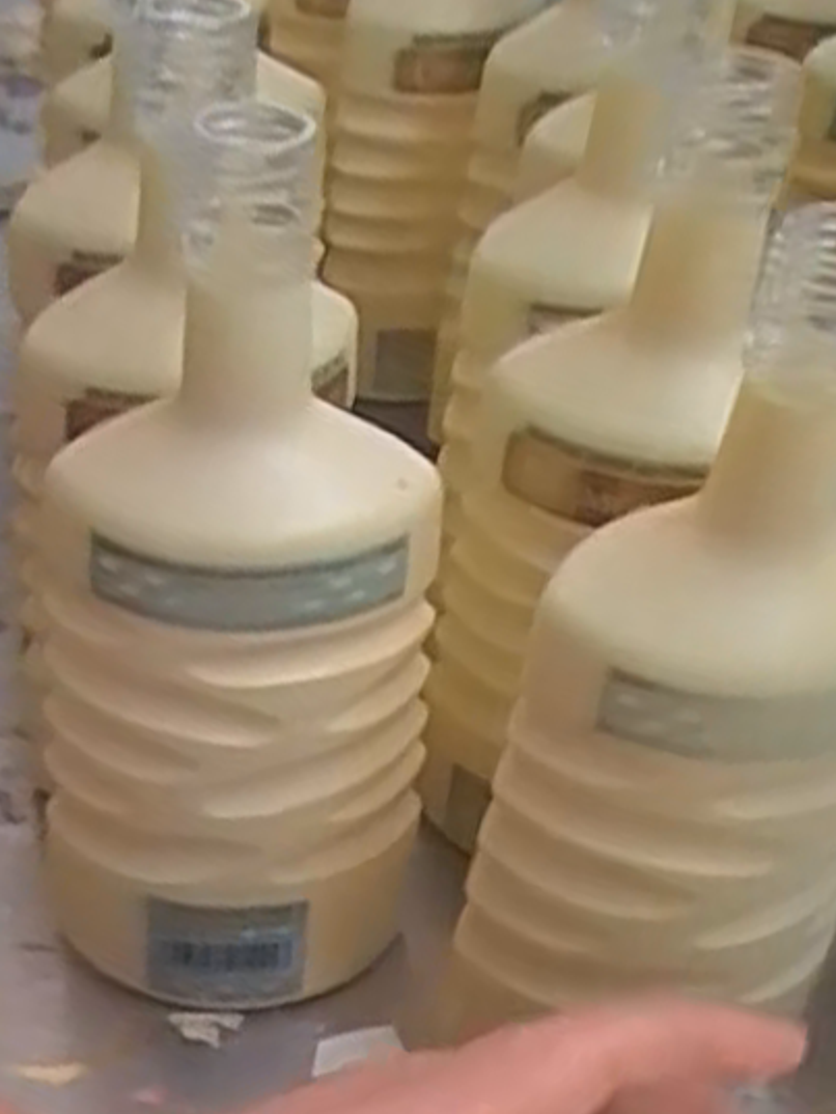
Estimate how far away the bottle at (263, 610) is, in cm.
42.1
